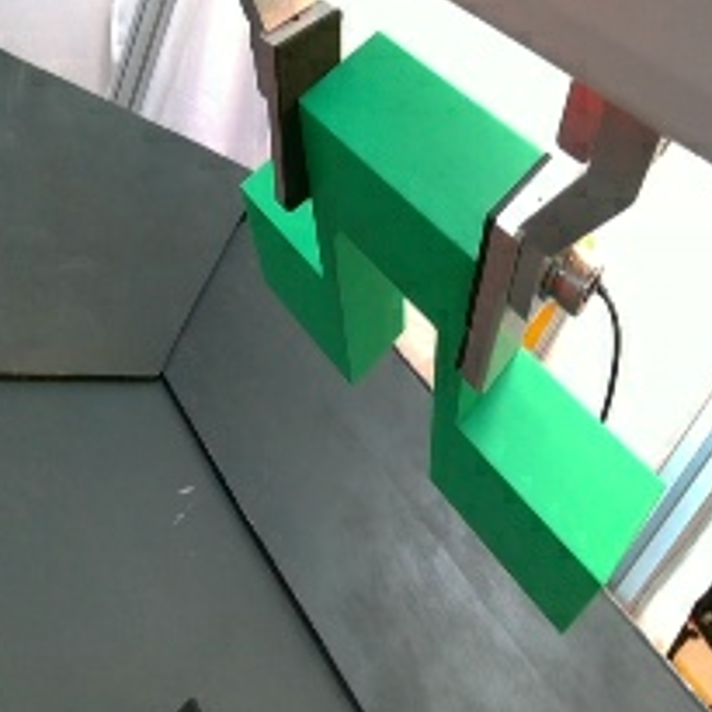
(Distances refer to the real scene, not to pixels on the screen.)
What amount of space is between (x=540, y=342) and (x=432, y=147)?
19.24 inches

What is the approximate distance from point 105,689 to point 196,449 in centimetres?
22.2

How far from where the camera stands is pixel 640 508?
0.15m

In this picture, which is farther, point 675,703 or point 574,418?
point 675,703

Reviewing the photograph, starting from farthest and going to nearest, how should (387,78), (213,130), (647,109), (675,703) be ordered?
(213,130) > (675,703) > (387,78) > (647,109)

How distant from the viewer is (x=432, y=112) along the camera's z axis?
0.14 metres

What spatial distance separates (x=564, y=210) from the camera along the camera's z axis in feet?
0.32

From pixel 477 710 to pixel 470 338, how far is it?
363 mm

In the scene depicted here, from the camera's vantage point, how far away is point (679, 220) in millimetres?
526

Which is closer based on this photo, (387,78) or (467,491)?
(387,78)

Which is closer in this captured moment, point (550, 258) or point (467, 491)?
point (550, 258)

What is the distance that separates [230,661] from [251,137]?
0.65 metres

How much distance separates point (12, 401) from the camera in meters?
0.43

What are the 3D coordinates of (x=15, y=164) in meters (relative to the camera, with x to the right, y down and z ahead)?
(-0.284, -0.120, 0.451)

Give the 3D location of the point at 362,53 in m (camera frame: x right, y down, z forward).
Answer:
(0.002, -0.061, 0.148)

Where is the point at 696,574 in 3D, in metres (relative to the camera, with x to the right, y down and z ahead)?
(0.303, 0.146, 0.478)

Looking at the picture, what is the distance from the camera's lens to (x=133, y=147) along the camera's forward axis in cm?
54.5

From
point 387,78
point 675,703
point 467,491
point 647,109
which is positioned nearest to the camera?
point 647,109

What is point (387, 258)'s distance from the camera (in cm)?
14.5

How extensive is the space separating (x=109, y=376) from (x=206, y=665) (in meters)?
0.24

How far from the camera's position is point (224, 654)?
38.9 centimetres

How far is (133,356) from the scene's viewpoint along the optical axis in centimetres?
53.8

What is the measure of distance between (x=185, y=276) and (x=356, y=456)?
0.24 m
